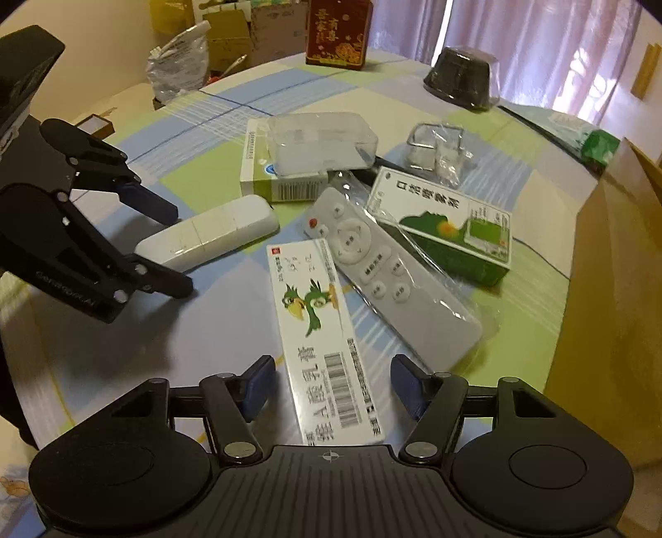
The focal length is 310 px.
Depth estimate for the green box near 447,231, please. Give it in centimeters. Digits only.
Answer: 20.2
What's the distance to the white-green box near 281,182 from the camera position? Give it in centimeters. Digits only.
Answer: 23.2
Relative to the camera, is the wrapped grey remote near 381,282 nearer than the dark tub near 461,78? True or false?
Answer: true
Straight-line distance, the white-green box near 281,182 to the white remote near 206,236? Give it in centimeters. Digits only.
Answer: 7.3
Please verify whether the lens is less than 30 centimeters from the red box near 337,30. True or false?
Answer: false
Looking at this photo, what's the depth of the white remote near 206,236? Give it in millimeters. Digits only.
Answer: 203
